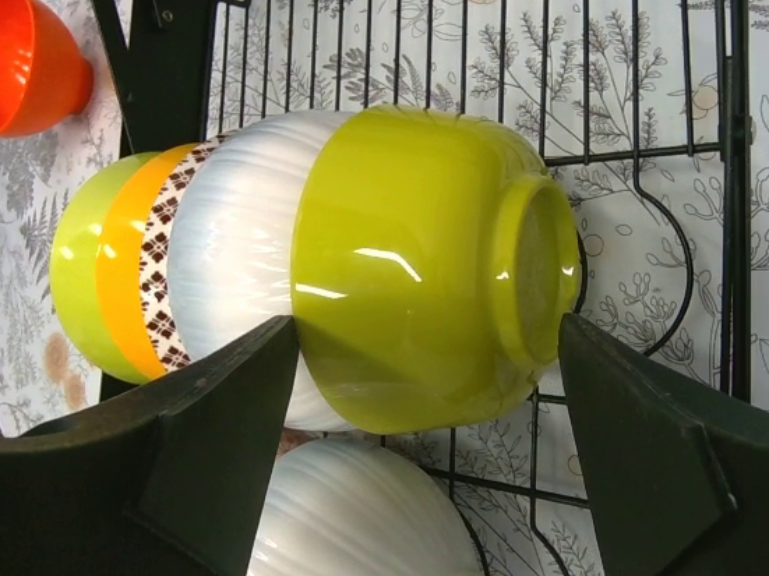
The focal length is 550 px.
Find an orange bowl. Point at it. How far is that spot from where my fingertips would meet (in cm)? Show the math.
Where the fingertips would meet: pixel (428, 327), depth ≈ 14.9 cm
Orange bowl: pixel (39, 80), depth ≈ 38.6 cm
Forward = object depth - fingertip depth = 38.6 - 14.9 = 23.7 cm
Right of the fingertips ≈ -27.9 cm
Down from the fingertips ≈ -14.5 cm
Total distance = √(forward² + right² + down²) = √(23.7² + (-27.9)² + (-14.5)²) = 39.4 cm
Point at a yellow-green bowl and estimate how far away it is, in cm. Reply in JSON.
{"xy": [437, 272], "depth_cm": 13.0}
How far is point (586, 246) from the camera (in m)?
0.224
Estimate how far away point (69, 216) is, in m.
0.218
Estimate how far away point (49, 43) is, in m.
0.391
